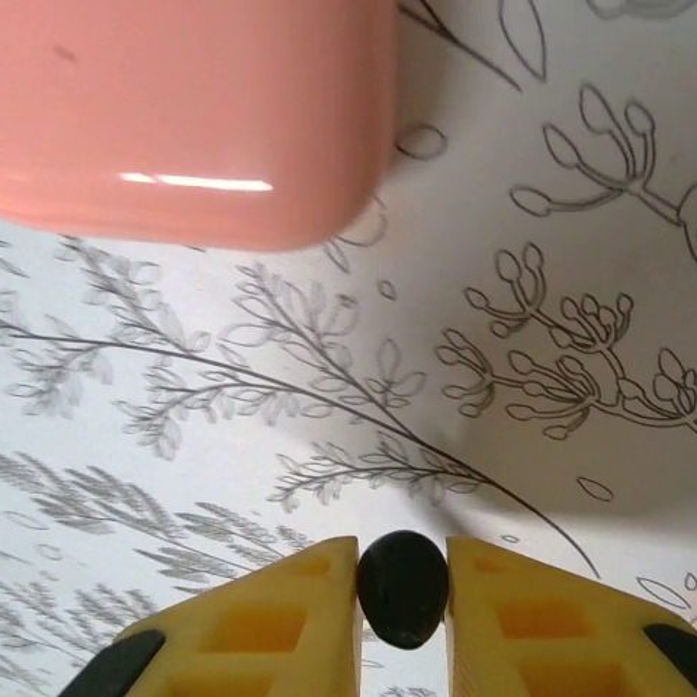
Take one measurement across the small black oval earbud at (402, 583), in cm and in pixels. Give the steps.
True size ≈ 1.7 cm
Edge pixels: (402, 530), (402, 648)
Apparent size = 648 - 530 = 118 px
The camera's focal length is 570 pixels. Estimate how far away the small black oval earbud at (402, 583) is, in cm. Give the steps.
Depth = focal length * true size / apparent size = 570 * 1.7 / 118 = 8.2 cm
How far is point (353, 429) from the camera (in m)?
0.10
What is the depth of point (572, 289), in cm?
7.7
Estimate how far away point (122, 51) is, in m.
0.05
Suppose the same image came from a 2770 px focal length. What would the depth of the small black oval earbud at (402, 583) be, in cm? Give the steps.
Depth = focal length * true size / apparent size = 2770 * 1.7 / 118 = 39.9 cm
